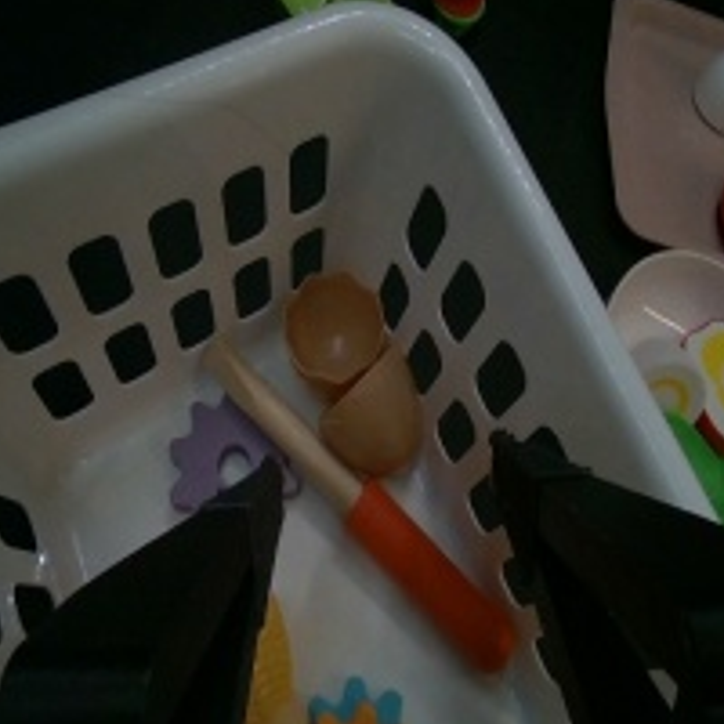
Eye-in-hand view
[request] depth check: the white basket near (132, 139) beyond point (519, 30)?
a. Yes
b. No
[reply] b
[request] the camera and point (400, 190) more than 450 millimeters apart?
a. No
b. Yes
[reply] a
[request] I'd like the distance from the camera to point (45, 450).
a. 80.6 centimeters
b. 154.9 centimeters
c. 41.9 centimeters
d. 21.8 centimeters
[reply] d
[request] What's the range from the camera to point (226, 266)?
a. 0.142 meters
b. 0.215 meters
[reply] b
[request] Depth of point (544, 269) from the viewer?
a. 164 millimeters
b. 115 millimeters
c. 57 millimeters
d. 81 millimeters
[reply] a
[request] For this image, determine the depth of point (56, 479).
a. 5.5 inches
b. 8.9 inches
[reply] b
